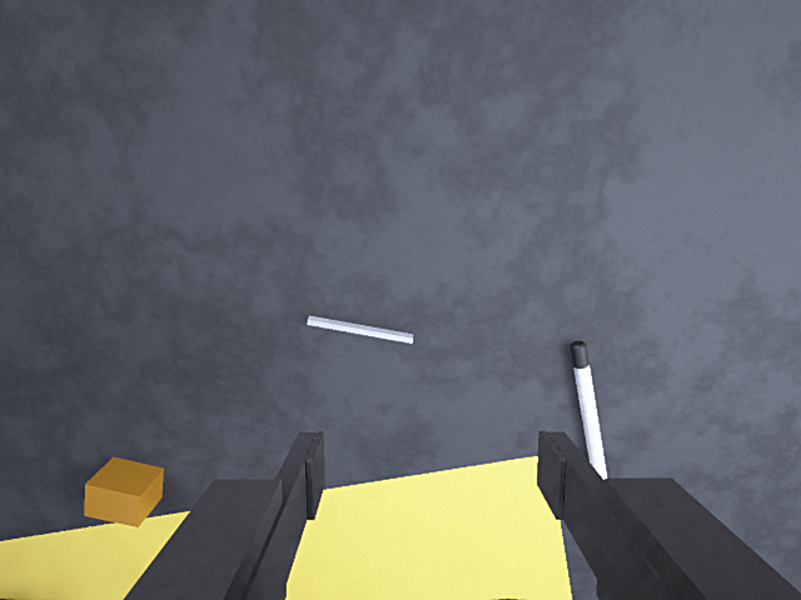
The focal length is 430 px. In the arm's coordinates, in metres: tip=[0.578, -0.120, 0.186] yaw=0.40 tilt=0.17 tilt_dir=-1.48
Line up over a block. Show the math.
Block: at (124, 491)
Where the gripper would land: (427, 324)
Offset right in the picture ≈ -0.188 m
Offset up in the picture ≈ -0.106 m
Picture right, in the arm's axes = (cos(yaw), sin(yaw)) = (cos(0.40), sin(0.40)) = (0.921, 0.389)
Picture up, in the arm's axes = (-sin(yaw), cos(yaw)) = (-0.389, 0.921)
Move = offset right × picture right + offset up × picture up = -0.188 × (0.921, 0.389) + (-0.106) × (-0.389, 0.921) = (-0.132, -0.171) m
New position = tip + move = (0.578, -0.120) + (-0.132, -0.171) = (0.446, -0.291) m
Length of the move = √((-0.132)² + (-0.171)²) = 0.216 m
Lined up before the move (within 0.02 m)? 0.216 ≥ 0.02, so no
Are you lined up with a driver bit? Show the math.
Driver bit: at (359, 329)
Where the gripper would land: (427, 324)
Offset right in the picture ≈ -0.039 m
Offset up in the picture ≈ -0.002 m
Picture right, in the arm's axes = (cos(yaw), sin(yaw)) = (cos(0.40), sin(0.40)) = (0.921, 0.389)
Picture up, in the arm's axes = (-sin(yaw), cos(yaw)) = (-0.389, 0.921)
Move = offset right × picture right + offset up × picture up = -0.039 × (0.921, 0.389) + (-0.002) × (-0.389, 0.921) = (-0.035, -0.017) m
New position = tip + move = (0.578, -0.120) + (-0.035, -0.017) = (0.543, -0.137) m
Length of the move = √((-0.035)² + (-0.017)²) = 0.039 m
Lined up (within 0.02 m)? 0.039 ≥ 0.02, so no
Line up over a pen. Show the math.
Pen: at (587, 405)
Where the gripper would land: (427, 324)
Offset right in the picture ≈ 0.096 m
Offset up in the picture ≈ -0.047 m
Picture right, in the arm's axes = (cos(yaw), sin(yaw)) = (cos(0.40), sin(0.40)) = (0.921, 0.389)
Picture up, in the arm's axes = (-sin(yaw), cos(yaw)) = (-0.389, 0.921)
Move = offset right × picture right + offset up × picture up = 0.096 × (0.921, 0.389) + (-0.047) × (-0.389, 0.921) = (0.107, -0.006) m
New position = tip + move = (0.578, -0.120) + (0.107, -0.006) = (0.685, -0.126) m
Length of the move = √(0.107² + (-0.006)²) = 0.107 m
Lined up before the move (within 0.02 m)? 0.107 ≥ 0.02, so no
